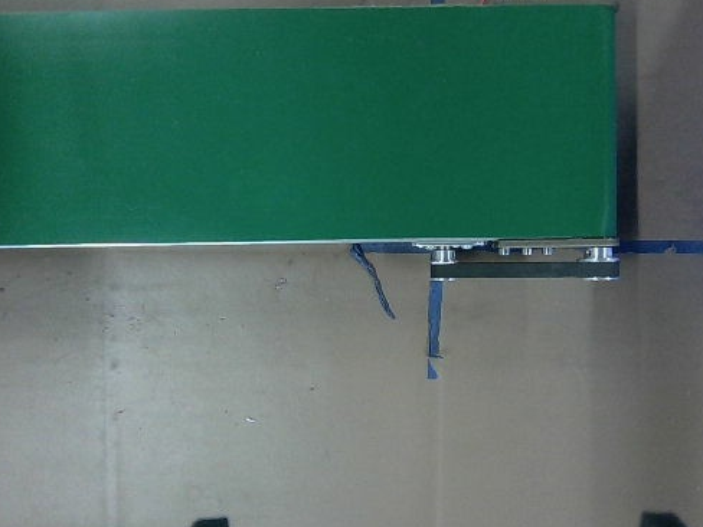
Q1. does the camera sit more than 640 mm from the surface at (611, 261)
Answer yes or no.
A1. No

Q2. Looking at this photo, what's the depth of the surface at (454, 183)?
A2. 436 mm

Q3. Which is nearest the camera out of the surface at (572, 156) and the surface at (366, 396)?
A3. The surface at (572, 156)

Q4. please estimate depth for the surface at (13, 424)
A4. 523 mm

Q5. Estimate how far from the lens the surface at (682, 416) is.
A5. 501 mm

